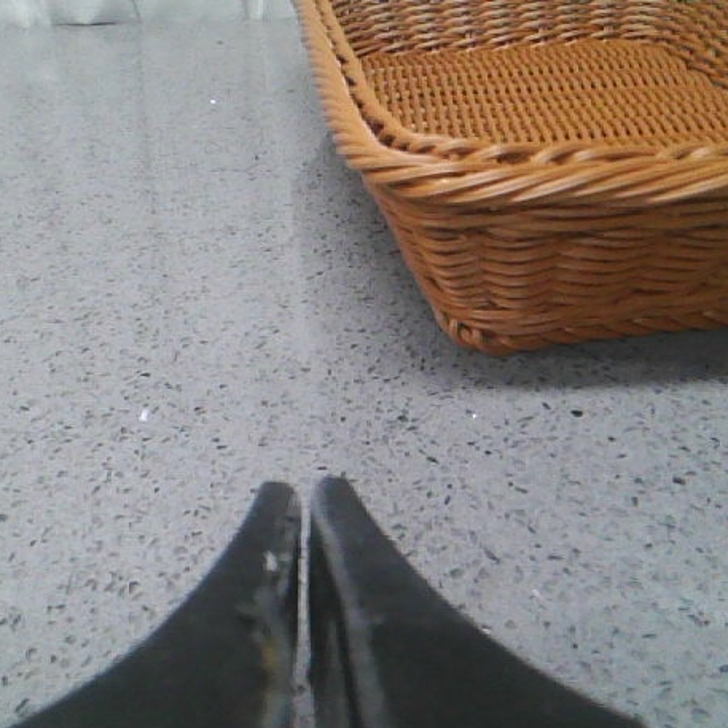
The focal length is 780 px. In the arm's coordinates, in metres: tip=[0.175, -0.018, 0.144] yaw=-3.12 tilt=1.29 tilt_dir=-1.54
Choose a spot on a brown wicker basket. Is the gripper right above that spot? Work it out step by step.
Brown wicker basket: at (585, 209)
Spot straight below the gripper: (295, 714)
Error right in the image ≈ 0.063 m
Error up in the image ≈ 0.083 m
Image right, in the arm's axes = (cos(yaw), sin(yaw)) = (cos(-3.12), sin(-3.12)) = (-1.000, -0.022)
Image up, in the arm's axes = (-sin(yaw), cos(yaw)) = (0.022, -1.000)
Move = error right × image right + error up × image up = 0.063 × (-1.000, -0.022) + 0.083 × (0.022, -1.000) = (-0.061, -0.084) m
Goal = tip + move = (0.175, -0.018) + (-0.061, -0.084) = (0.114, -0.102) m
Distance to move = √((-0.061)² + (-0.084)²) = 0.104 m
Lined up (within 0.02 m)? 0.104 ≥ 0.02, so no
